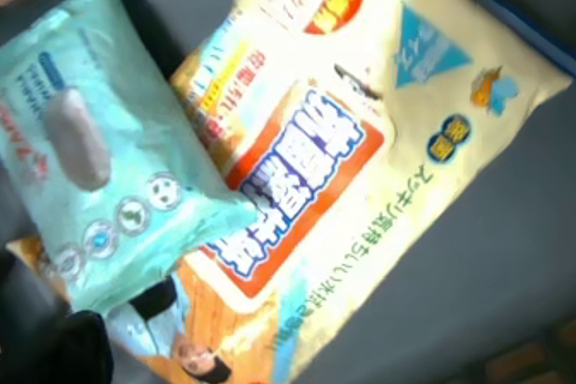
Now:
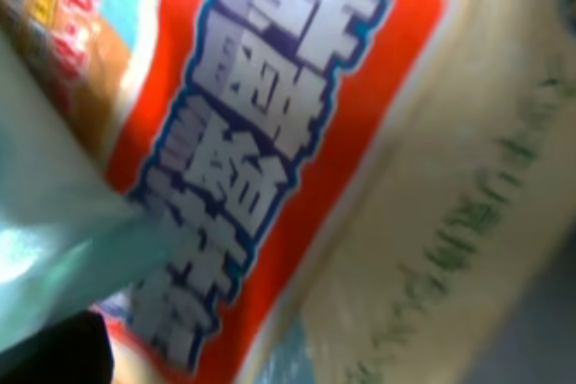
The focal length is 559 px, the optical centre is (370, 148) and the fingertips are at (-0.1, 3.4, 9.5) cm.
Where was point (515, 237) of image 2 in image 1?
[398, 233]
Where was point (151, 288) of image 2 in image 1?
[236, 238]
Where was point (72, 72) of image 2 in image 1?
[215, 135]
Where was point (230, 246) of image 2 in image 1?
[279, 222]
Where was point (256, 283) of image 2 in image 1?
[288, 239]
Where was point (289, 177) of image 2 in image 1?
[311, 196]
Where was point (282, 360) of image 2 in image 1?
[293, 275]
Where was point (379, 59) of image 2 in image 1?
[356, 156]
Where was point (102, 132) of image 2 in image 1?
[224, 164]
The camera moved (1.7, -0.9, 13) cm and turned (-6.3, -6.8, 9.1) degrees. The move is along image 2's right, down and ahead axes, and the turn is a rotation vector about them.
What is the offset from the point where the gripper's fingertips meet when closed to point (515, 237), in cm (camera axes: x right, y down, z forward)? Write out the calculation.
Same point in image 1: (398, 233)
Lens distortion: small
Without the rotation = (398, 233) rotated by (6.3, 6.8, -9.1) degrees = (473, 161)
Disparity in y = 161 − 237 = -76 px
Pixels from centre = 161 − 148 = 13 px
Depth = (focal length × move down − pixels from centre × move ahead) / disparity = (559 × (-0.9) − 13 × 13) / (-76) = (-503.1 − 169) / (-76) = -672.1 / (-76) = 8.8 cm
Right of the camera = (x − centre x) × depth / focal length = (515 − 370) × 8.8 / 559 = 2.3 cm
Down from the camera = (y − centre y) × depth / focal length = (237 − 148) × 8.8 / 559 = 1.4 cm
Offset = (right, down, depth) − fingertips = (2.3, 1.4, 8.8) − (-0.1, 3.4, 9.5) = (2.4, -2.0, -0.7) cm
Between the fingers? no
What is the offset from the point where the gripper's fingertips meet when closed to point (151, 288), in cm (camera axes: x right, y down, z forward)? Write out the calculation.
Same point in image 1: (236, 238)
Lens distortion: small
Without the rotation = (236, 238) rotated by (6.3, 6.8, -9.1) degrees = (316, 189)
Disparity in x = 316 − 151 = 165 px
Pixels from centre = 316 − 370 = -54 px
Depth = (focal length × move right − pixels from centre × move ahead) / disparity = (559 × 1.7 − (-54) × 13) / 165 = (950.3 − (-702)) / 165 = 1652.3 / 165 = 10.0 cm
Right of the camera = (x − centre x) × depth / focal length = (151 − 370) × 10.0 / 559 = -3.9 cm
Down from the camera = (y − centre y) × depth / focal length = (288 − 148) × 10.0 / 559 = 2.5 cm
Offset = (right, down, depth) − fingertips = (-3.9, 2.5, 10.0) − (-0.1, 3.4, 9.5) = (-3.8, -0.9, 0.5) cm
Between the fingers? maybe
